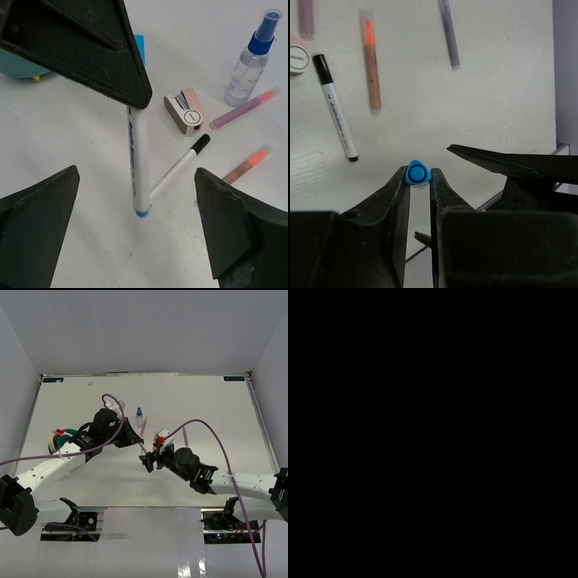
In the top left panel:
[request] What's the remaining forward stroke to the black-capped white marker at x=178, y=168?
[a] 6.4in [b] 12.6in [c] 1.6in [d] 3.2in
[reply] d
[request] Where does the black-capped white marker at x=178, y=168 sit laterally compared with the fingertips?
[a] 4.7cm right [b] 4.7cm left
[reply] a
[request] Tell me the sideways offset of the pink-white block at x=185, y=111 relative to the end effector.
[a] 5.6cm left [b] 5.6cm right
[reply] b
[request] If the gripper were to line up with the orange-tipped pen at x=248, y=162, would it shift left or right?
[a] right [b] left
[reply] a
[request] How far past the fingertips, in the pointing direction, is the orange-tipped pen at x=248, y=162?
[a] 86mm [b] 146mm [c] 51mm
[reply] a
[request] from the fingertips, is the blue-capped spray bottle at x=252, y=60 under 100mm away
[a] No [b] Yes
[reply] a
